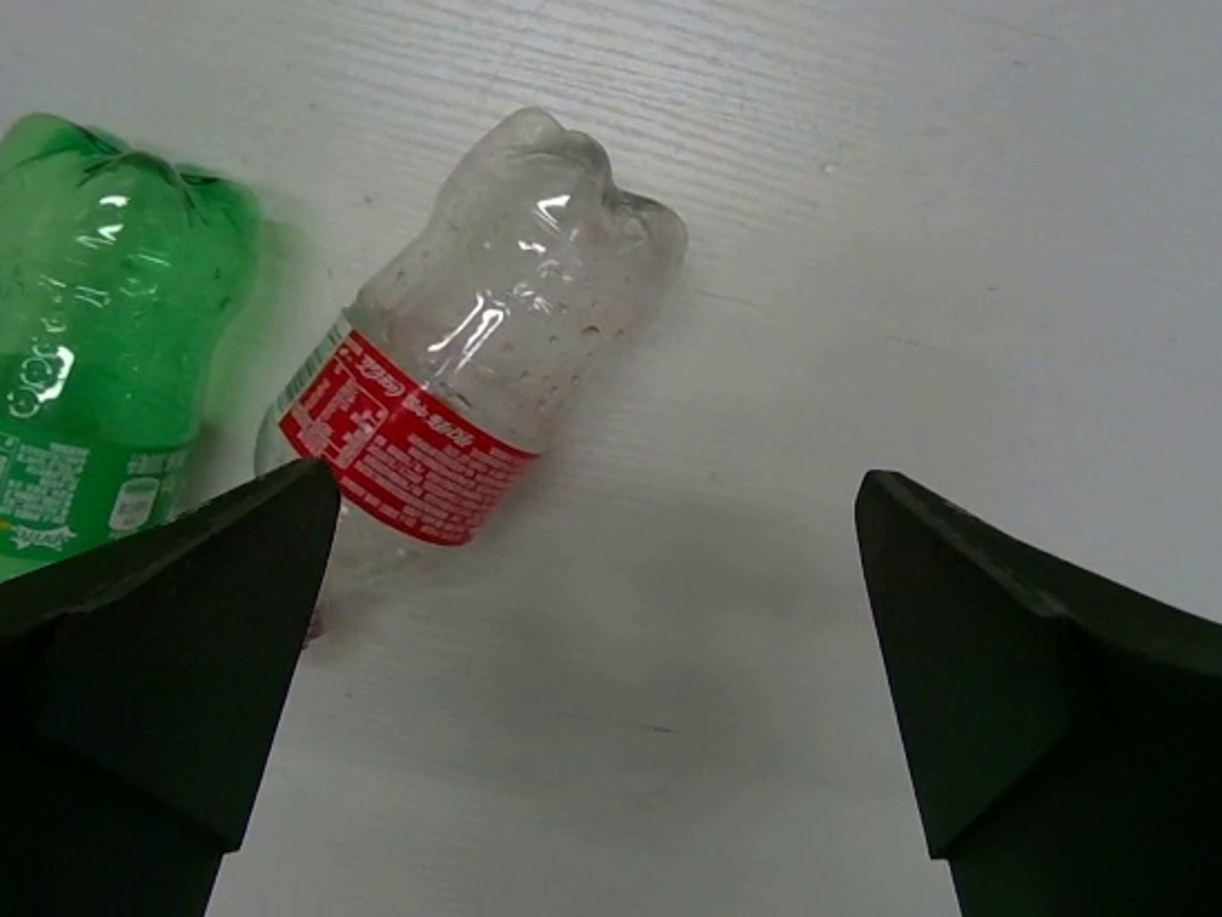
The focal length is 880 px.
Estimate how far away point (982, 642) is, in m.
0.097
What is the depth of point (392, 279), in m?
0.207
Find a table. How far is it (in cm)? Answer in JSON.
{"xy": [586, 695], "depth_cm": 26.7}
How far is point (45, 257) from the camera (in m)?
0.204
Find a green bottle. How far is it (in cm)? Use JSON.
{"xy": [63, 372], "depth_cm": 20.5}
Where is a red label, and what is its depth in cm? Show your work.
Position in the image: (408, 446)
Opposite edges: (309, 385), (488, 509)
Apparent span = √((488 - 309)² + (509 - 385)²) = 218 px
Real span ≈ 5.2 cm
Depth = focal length · real span / apparent span = 880 · 5.2 / 218 = 21.0 cm
